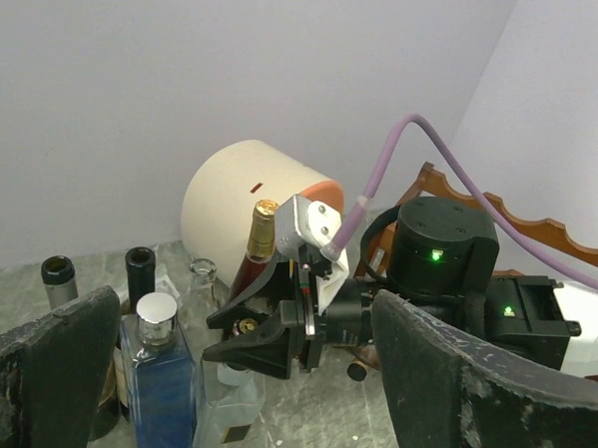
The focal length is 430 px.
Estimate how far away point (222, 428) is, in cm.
47.6
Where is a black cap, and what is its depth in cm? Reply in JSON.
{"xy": [56, 268], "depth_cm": 40.2}
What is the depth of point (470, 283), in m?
0.317
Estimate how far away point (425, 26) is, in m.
0.805
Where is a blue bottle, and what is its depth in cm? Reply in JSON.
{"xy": [156, 353], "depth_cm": 36.8}
